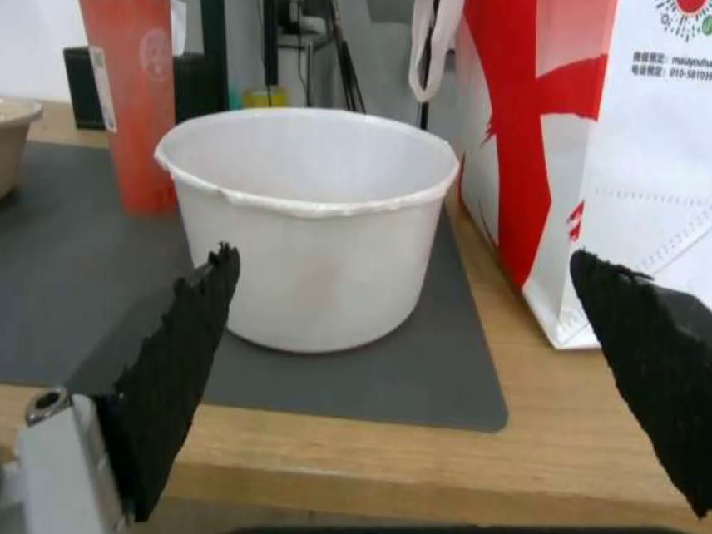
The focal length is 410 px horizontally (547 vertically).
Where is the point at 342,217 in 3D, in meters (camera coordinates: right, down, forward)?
(-0.008, -0.021, 0.230)

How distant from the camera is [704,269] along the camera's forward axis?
27.3 centimetres

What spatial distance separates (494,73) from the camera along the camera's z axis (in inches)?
12.64

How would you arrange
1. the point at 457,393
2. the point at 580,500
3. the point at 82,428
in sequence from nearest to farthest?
the point at 82,428, the point at 580,500, the point at 457,393

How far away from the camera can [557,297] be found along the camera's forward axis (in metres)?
0.288

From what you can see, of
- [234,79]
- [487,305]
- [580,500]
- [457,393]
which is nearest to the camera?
[580,500]

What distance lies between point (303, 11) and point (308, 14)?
0.039m

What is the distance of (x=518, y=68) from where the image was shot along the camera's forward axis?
0.290m

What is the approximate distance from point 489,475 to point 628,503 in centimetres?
7.7

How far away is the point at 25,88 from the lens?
0.827m

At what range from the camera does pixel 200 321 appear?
0.103 metres

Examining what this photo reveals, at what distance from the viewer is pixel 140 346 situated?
0.082 m

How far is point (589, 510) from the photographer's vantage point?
0.214 metres

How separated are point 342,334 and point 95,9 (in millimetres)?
311

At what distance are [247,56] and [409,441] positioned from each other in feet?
4.086

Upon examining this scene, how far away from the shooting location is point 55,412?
0.229ft

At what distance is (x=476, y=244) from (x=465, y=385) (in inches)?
7.54

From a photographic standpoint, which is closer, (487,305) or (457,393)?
(457,393)

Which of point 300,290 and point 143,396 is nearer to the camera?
point 143,396

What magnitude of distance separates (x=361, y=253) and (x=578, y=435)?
0.531ft

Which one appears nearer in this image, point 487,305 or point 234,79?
point 487,305

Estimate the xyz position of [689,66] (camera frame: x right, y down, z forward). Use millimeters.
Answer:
(198, -90, 229)

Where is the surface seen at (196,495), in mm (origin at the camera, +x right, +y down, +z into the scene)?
(-87, 94, 226)
